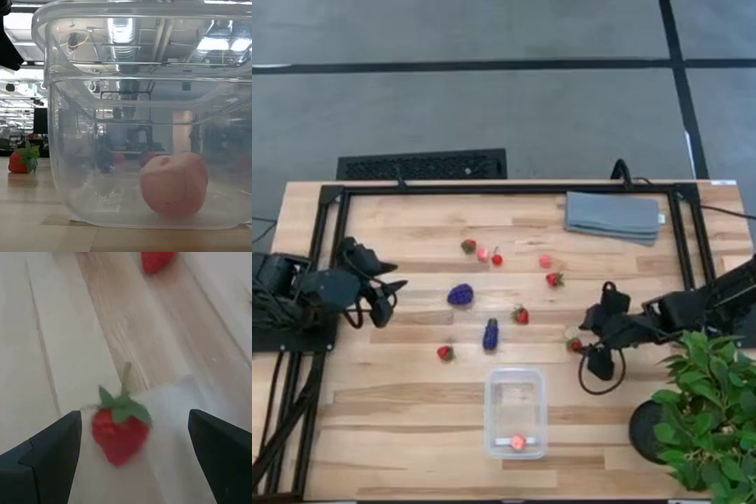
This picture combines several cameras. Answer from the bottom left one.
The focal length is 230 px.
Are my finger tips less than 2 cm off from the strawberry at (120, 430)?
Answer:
Yes.
